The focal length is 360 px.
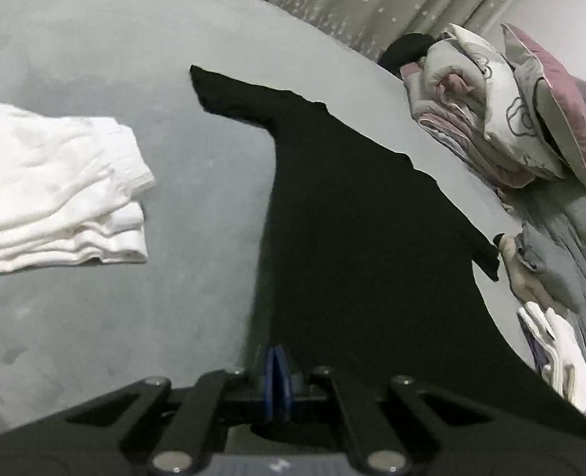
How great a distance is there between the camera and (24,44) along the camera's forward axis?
350 mm

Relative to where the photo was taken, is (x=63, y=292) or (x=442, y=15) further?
(x=442, y=15)

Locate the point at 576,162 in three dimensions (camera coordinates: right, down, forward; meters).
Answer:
(0.880, -0.258, 0.858)

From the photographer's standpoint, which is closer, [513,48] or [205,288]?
[205,288]

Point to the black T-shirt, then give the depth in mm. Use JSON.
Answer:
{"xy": [368, 245], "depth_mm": 424}

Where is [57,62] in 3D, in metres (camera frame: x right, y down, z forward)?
(-0.300, -0.238, 0.359)

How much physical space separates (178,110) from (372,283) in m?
0.31

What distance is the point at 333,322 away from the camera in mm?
314

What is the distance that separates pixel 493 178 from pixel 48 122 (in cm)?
125.2

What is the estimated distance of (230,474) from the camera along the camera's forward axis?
5.2 centimetres

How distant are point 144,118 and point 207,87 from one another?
148mm

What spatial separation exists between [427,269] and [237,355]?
1.022ft

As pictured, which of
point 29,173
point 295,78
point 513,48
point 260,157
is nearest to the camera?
point 29,173

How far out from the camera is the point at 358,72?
3.746 feet

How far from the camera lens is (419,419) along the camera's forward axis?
0.07 meters

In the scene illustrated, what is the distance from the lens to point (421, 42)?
1.81m

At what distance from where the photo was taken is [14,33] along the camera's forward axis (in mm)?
353

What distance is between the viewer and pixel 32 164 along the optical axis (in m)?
0.23
